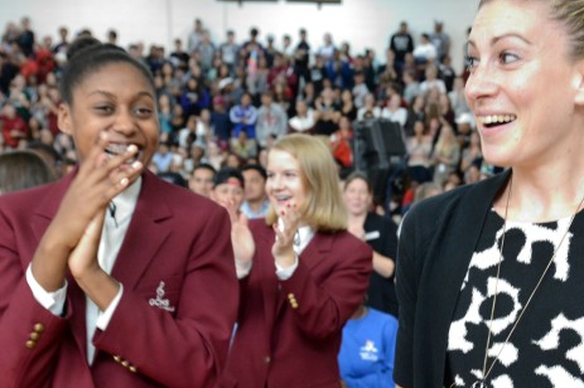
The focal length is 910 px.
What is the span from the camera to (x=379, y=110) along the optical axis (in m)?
16.4

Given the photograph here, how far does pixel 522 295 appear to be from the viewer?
136cm

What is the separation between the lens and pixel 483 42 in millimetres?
1362

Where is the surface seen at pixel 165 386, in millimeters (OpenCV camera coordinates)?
(-242, 369, 1729)

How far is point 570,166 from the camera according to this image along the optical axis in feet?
4.57

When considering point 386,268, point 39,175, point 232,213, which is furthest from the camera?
point 386,268

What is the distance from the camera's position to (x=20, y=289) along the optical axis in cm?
163

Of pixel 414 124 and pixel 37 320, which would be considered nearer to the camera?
pixel 37 320

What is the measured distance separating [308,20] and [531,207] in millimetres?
18068

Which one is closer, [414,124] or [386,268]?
[386,268]

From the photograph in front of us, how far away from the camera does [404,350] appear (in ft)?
4.86

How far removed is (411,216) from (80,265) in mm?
584

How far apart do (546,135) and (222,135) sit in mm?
15341

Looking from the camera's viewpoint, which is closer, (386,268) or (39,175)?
(39,175)

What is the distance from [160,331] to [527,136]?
2.48 ft

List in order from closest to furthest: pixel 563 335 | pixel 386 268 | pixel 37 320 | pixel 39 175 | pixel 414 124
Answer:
pixel 563 335 → pixel 37 320 → pixel 39 175 → pixel 386 268 → pixel 414 124

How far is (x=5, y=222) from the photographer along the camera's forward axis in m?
1.79

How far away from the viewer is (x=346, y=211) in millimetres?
3224

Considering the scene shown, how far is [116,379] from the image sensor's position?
67.8 inches

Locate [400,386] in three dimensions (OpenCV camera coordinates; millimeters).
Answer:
(180, 319, 1485)

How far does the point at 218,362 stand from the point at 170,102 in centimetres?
1554

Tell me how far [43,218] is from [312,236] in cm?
148

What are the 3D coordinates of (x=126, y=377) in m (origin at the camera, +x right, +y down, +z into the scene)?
(-0.32, 0.35, 1.73)
